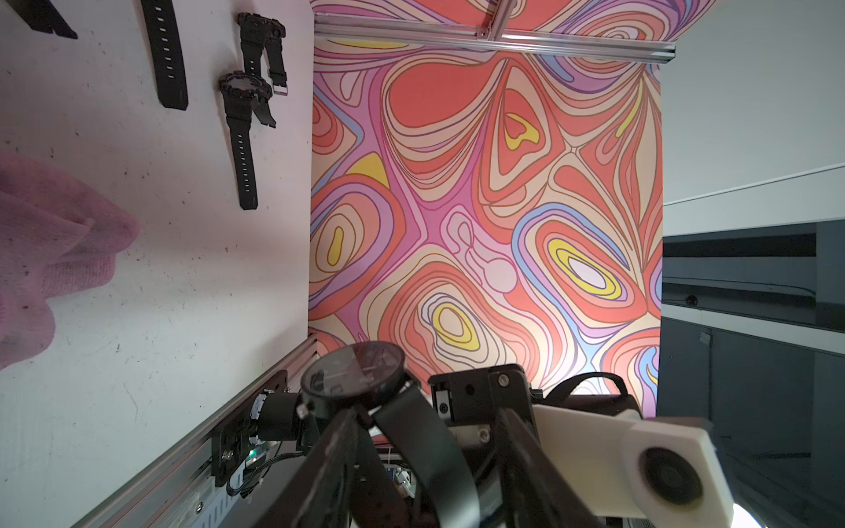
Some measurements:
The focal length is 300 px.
From the wrist cam's point of view, where is the round dark dial relative to the gripper's aim, horizontally and vertically? I need it in centimeters.
Answer:
2.5 cm left, 0.6 cm up
From the wrist cam's point of view, where is the strap relative to the gripper's aim, horizontally and vertically? I need it in centimeters.
Answer:
0.1 cm left, 0.4 cm down
For this image, determine the depth of the strap. I need it in centimeters.
Answer:
approx. 9.3 cm
How far in front of the tool tip does the round dark dial sit along the gripper's pointing direction, ignoring sideways offset? I need it in centimeters.
Answer:
approx. 1.4 cm
